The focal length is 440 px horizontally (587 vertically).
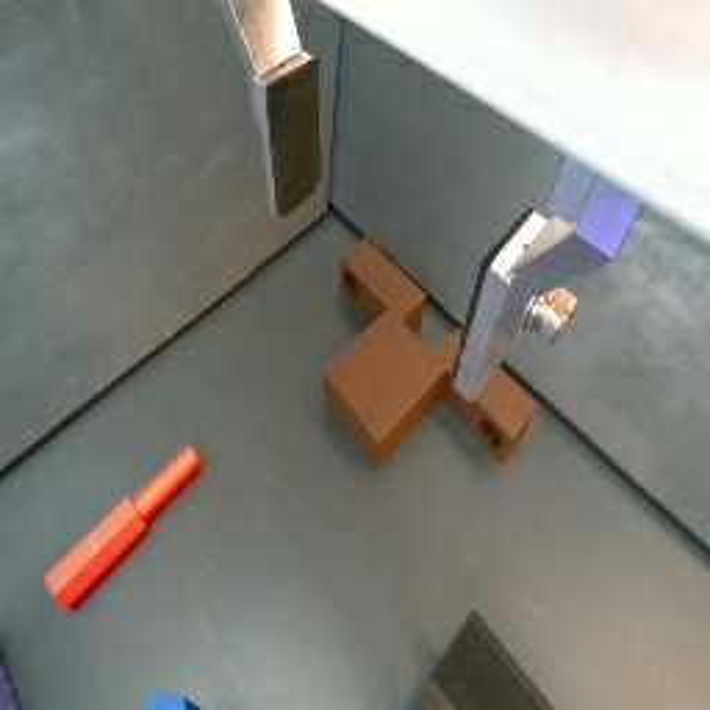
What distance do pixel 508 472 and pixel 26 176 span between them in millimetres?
379

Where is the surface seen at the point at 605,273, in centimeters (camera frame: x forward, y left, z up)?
(31.6, -19.0, 4.7)

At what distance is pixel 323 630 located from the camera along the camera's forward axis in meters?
0.265

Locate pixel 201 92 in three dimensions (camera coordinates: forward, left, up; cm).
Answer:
(36.6, 12.4, 16.9)

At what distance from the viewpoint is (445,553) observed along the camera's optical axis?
288 millimetres

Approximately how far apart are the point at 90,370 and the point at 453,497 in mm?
281

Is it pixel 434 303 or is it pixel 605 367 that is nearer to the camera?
pixel 605 367

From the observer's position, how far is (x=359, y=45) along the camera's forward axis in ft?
1.407

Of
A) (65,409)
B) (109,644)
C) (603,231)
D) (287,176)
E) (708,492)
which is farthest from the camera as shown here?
(65,409)

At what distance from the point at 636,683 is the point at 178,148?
0.427 m

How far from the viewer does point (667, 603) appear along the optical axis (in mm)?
274

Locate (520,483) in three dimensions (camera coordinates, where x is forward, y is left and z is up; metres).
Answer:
(0.311, -0.125, -0.068)

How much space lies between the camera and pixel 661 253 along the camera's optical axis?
300 millimetres

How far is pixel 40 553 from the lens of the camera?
285mm

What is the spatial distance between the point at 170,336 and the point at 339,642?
8.85 inches

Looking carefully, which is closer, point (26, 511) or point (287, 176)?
point (287, 176)

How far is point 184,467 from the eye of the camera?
0.977 ft

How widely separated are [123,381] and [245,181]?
166mm

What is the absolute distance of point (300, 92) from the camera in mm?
153

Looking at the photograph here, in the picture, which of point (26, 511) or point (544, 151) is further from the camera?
point (544, 151)

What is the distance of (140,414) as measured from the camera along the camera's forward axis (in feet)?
1.099

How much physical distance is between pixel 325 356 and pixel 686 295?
260 mm

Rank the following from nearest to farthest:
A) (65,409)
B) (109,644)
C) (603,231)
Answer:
(603,231) < (109,644) < (65,409)
